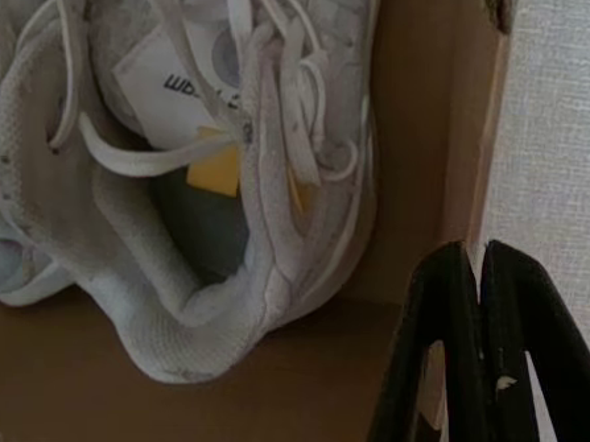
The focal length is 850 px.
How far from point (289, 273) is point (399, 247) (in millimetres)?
116

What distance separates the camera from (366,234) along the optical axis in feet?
1.023

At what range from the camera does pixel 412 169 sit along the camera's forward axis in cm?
33.9

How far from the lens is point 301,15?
228mm

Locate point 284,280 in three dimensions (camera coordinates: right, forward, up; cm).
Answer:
(-0.3, 24.4, -1.7)

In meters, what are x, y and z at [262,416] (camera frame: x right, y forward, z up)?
(-0.011, 0.285, -0.066)

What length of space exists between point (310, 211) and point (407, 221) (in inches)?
4.54

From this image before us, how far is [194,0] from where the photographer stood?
0.808 ft

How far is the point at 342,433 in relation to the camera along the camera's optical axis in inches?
10.86

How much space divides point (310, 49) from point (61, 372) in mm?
149

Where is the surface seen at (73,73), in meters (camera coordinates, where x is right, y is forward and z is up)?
(-0.056, 0.231, 0.037)

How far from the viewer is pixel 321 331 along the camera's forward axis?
0.332 m

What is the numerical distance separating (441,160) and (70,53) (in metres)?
0.155

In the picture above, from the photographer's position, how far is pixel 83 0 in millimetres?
247

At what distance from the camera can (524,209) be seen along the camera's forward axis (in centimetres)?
34.3

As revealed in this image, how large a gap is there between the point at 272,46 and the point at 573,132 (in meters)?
0.151

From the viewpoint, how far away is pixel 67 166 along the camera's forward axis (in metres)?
0.239

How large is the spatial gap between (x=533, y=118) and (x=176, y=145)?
144 millimetres
